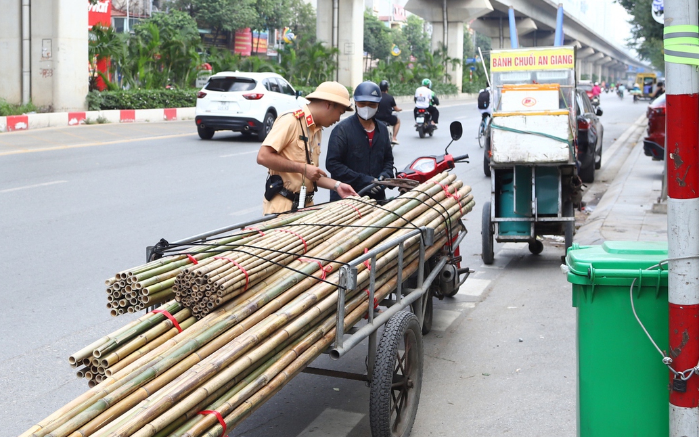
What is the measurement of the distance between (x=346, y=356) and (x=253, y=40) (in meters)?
67.1

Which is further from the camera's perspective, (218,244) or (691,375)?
(218,244)

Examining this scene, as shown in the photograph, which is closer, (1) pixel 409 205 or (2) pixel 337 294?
(2) pixel 337 294

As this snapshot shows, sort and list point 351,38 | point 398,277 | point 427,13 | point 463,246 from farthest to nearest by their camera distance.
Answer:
point 427,13 > point 351,38 > point 463,246 > point 398,277

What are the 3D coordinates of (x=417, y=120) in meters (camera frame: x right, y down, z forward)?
(1.60, -2.35, 24.65)

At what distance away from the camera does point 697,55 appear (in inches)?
126

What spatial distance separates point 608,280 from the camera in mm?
3556

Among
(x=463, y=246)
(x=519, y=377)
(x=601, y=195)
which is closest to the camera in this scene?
(x=519, y=377)

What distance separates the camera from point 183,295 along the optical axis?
13.1 ft

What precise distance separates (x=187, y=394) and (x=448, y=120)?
3271cm

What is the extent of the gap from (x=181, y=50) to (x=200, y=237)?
100ft

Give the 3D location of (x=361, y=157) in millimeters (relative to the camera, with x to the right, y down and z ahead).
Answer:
(69, -401, 6659)

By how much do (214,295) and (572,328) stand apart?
408 centimetres

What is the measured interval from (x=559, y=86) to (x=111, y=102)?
67.7 ft

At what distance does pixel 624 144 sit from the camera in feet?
90.8

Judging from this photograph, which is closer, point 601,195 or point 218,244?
point 218,244

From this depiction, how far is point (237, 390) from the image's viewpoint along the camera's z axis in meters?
3.52

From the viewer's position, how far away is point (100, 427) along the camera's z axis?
3.13 meters

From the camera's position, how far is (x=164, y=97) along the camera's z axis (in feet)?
102

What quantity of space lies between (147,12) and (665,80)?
199 ft

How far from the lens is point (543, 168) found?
9.51 meters

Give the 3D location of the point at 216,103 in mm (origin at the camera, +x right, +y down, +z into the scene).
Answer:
(-3049, -2658, 23013)

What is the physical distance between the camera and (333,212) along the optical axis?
564 centimetres
